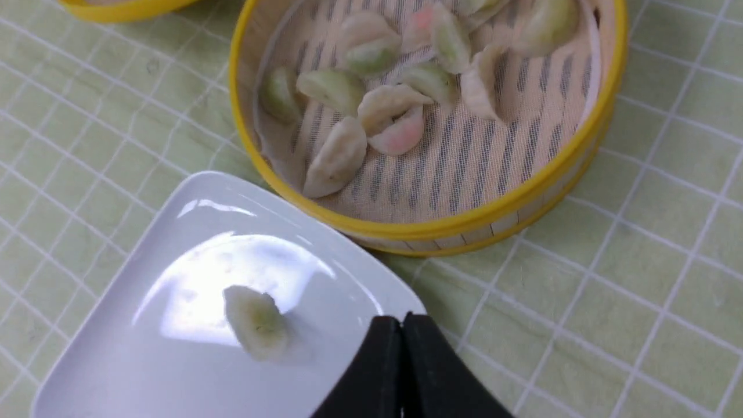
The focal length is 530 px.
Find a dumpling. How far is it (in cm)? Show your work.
Location: (339, 160)
Opposite edges: (319, 150), (355, 172)
Apparent span = √((355 - 319)² + (172 - 150)²) = 42 px
Real span ≈ 3.0 cm
Distance = focal length × real span / apparent span = 530 × 3.0 / 42 = 37.9 cm
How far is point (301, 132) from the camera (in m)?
0.388
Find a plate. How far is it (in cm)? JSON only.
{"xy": [155, 363], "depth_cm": 39.9}
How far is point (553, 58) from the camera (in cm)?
35.8
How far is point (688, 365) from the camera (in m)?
0.312
